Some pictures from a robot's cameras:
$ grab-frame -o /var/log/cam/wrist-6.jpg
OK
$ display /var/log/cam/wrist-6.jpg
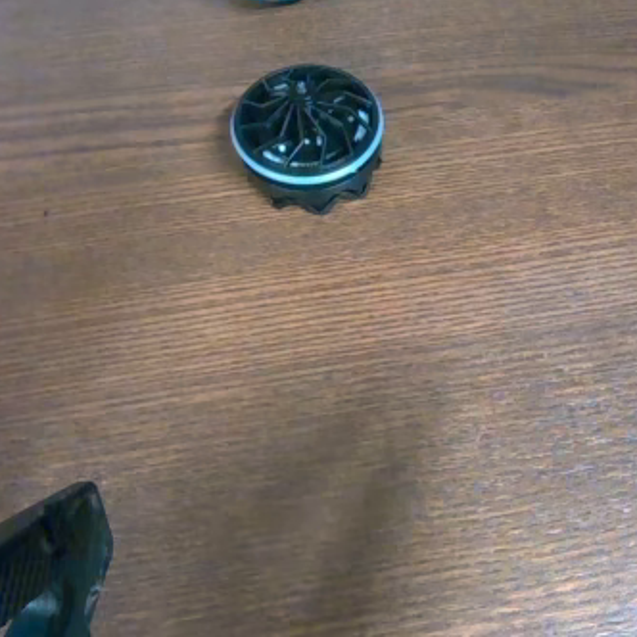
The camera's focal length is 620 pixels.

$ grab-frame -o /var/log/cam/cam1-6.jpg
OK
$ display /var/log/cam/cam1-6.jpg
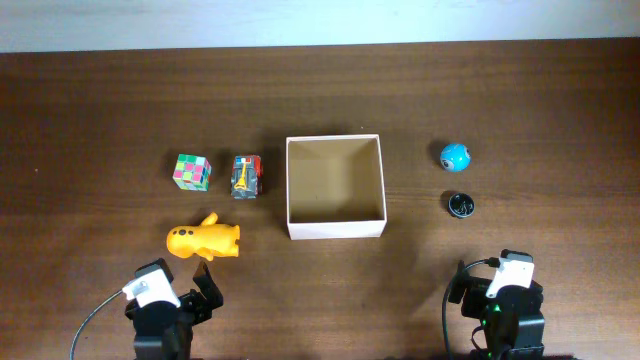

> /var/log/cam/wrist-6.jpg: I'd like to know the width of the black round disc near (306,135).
0.054 metres
